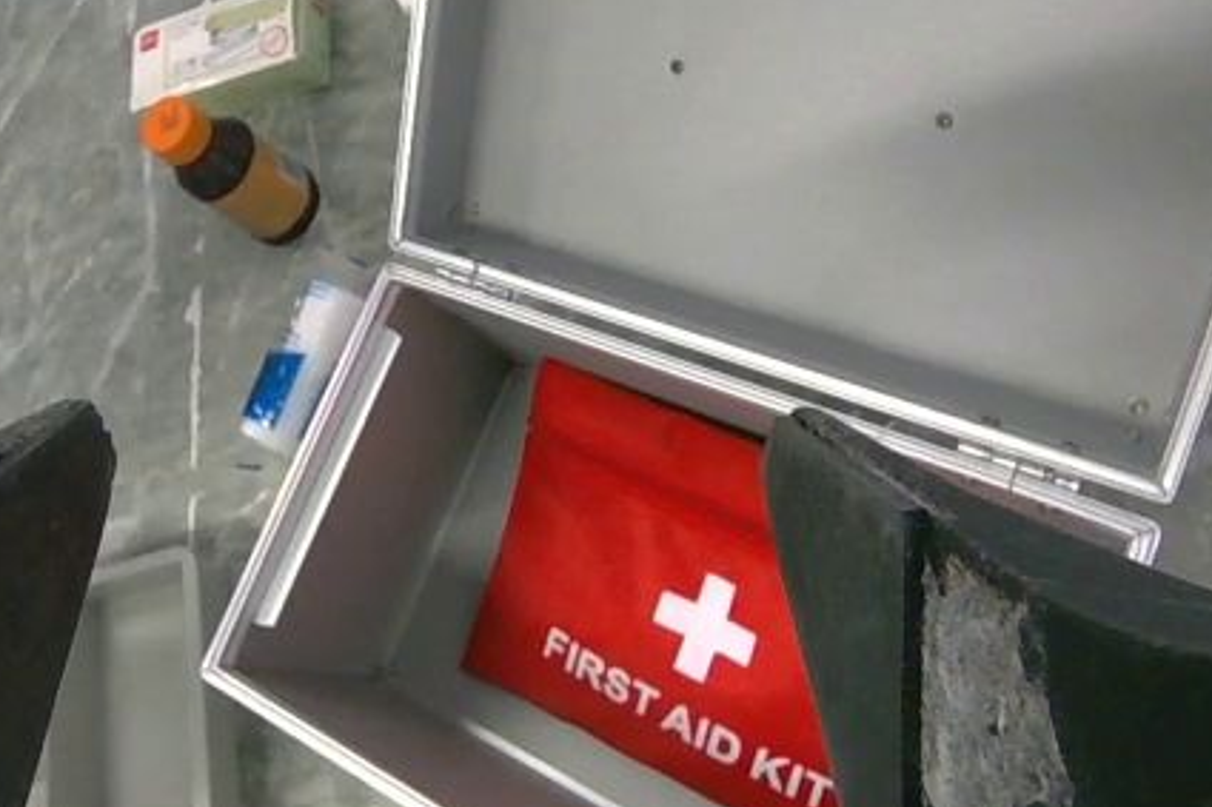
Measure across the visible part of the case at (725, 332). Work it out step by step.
Actual size ≈ 24.9 cm
Edge pixels: (393, 242), (1186, 458)
Size in pixels = sqrt((1186 - 393)^2 + (458 - 242)^2) = 822 px
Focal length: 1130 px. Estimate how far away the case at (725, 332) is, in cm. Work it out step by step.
Distance = focal length * actual size / size in pixels = 1130 * 24.9 / 822 = 34.2 cm
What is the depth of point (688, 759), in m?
0.393
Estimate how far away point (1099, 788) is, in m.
0.074
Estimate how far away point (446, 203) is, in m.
0.420
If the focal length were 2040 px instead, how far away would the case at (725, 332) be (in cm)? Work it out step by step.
Distance = focal length * actual size / size in pixels = 2040 * 24.9 / 822 = 61.8 cm
